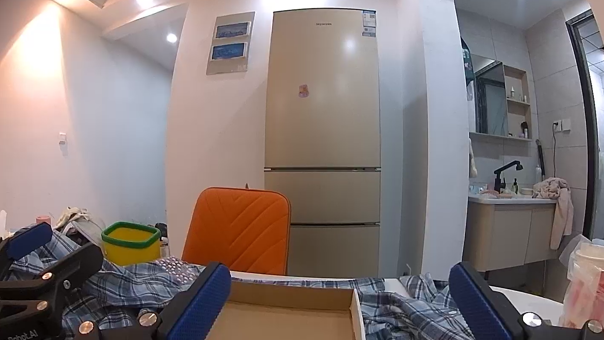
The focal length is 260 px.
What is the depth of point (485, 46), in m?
1.653
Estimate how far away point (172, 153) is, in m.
1.620
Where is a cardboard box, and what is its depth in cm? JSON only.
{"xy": [273, 333], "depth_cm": 32.1}
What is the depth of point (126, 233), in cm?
45.6
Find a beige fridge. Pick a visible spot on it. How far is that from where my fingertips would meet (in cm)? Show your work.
Where the fingertips would meet: at (342, 259), depth ≈ 12.9 cm
Beige fridge: at (323, 144), depth ≈ 115.2 cm
Ahead = object depth - fingertip depth = 115.2 - 12.9 = 102.3 cm
Right of the fingertips ≈ -7.8 cm
Down from the fingertips ≈ -22.3 cm
Distance = √(ahead² + right² + down²) = √(102.3² + (-7.8)² + (-22.3)²) = 105.0 cm
